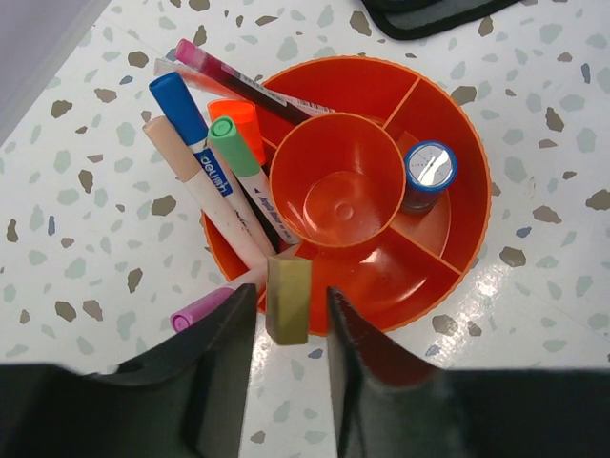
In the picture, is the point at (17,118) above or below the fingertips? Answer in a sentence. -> The point at (17,118) appears above the fingertips in the picture.
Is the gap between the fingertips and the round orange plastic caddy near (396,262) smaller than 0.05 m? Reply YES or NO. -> NO
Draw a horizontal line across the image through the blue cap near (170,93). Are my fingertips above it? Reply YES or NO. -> NO.
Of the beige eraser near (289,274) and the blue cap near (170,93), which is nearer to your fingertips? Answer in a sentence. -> The beige eraser is the closer one.
